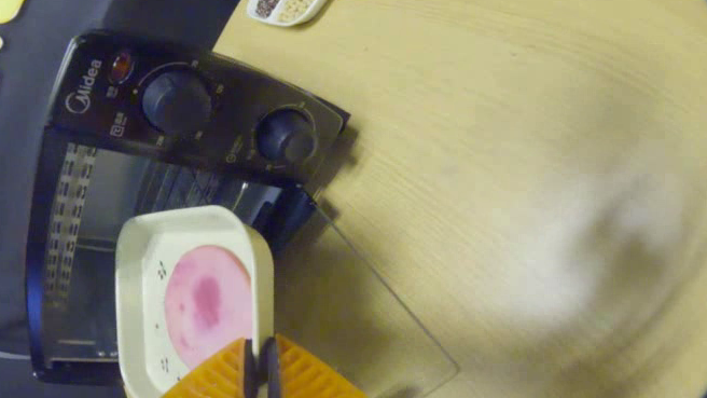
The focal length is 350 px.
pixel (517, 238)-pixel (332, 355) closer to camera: pixel (517, 238)
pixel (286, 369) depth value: 11.1 cm
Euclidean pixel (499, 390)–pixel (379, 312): 10.6 cm
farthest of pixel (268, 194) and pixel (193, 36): pixel (193, 36)
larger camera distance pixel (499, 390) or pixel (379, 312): pixel (379, 312)
